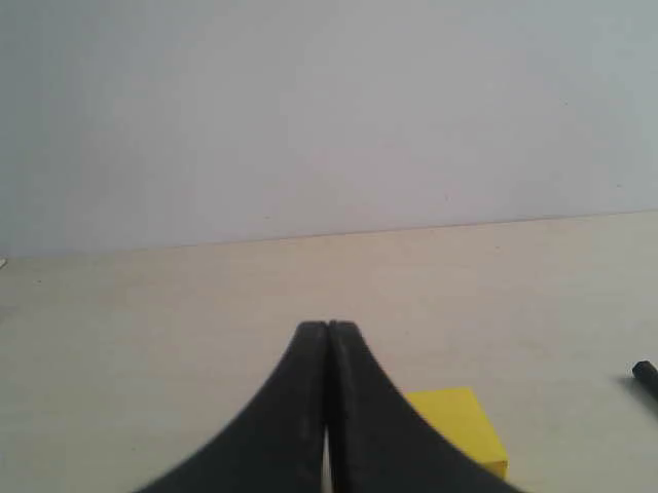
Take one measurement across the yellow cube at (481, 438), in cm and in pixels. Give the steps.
True span ≈ 6.3 cm
Edges: (433, 390), (508, 465)
Span in the image = √((508 − 433)² + (465 − 390)²) = 106 px
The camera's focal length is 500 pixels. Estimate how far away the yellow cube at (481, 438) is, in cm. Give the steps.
Depth = focal length × true span ÷ span in the image = 500 × 6.3 ÷ 106 = 29.7 cm
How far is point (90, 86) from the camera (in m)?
0.600
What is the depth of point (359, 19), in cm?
58.7
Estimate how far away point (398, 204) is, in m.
0.702
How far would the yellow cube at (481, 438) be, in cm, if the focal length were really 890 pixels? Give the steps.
Depth = focal length × true span ÷ span in the image = 890 × 6.3 ÷ 106 = 52.9 cm
